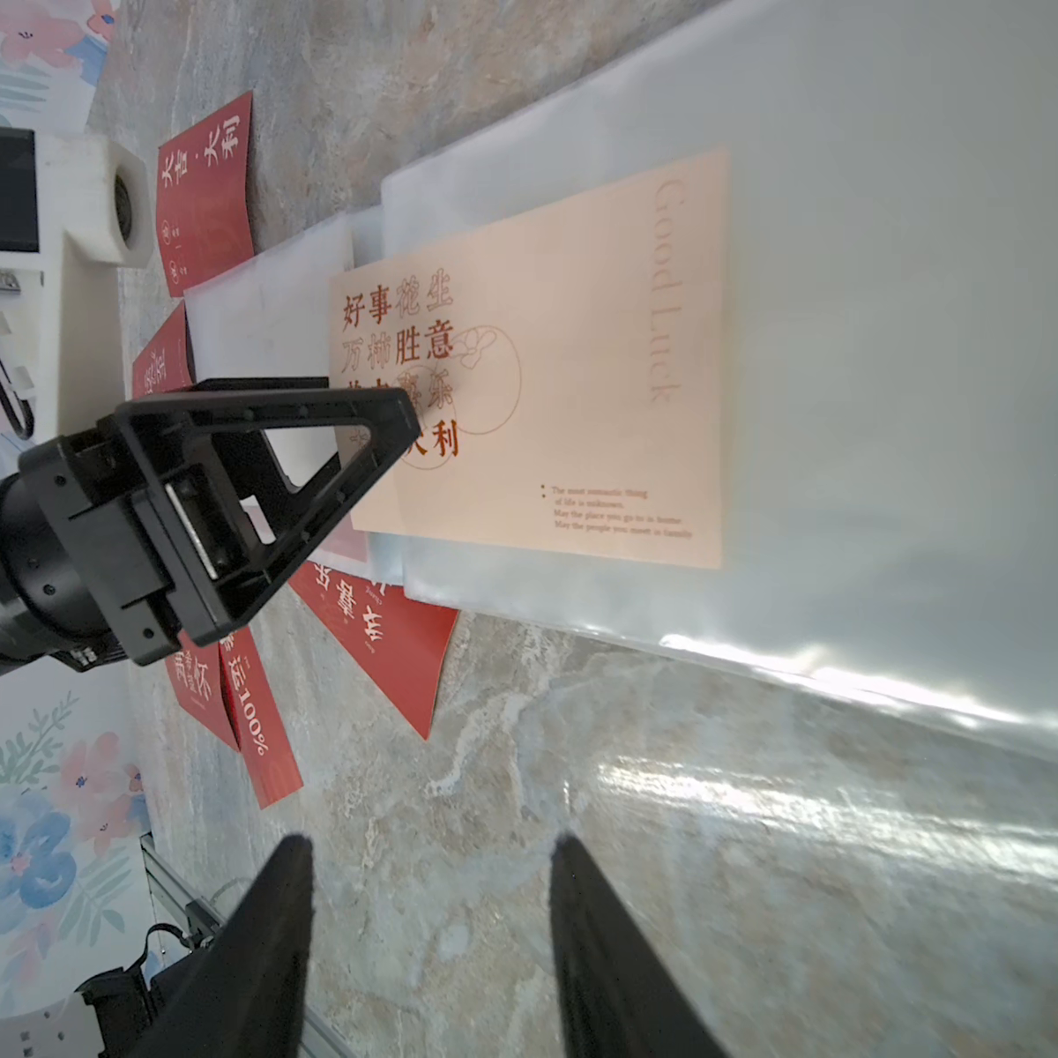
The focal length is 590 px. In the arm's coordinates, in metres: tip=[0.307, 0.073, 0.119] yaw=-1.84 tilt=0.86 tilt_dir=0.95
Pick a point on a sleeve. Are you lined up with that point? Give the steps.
Sleeve: at (548, 365)
Spot straight below the gripper: (733, 665)
Offset right in the picture ≈ -0.053 m
Offset up in the picture ≈ 0.079 m
Picture right, in the arm's axes = (cos(yaw), sin(yaw)) = (cos(-1.84), sin(-1.84)) = (-0.266, -0.964)
Picture up, in the arm's axes = (-sin(yaw), cos(yaw)) = (0.964, -0.266)
Move = offset right * picture right + offset up * picture up = -0.053 * (-0.266, -0.964) + 0.079 * (0.964, -0.266) = (0.090, 0.030) m
Goal = tip + move = (0.307, 0.073) + (0.090, 0.030) = (0.397, 0.103) m
Distance to move = sqrt(0.090^2 + 0.030^2) = 0.095 m
Lined up (within 0.02 m)? 0.095 >= 0.02, so no
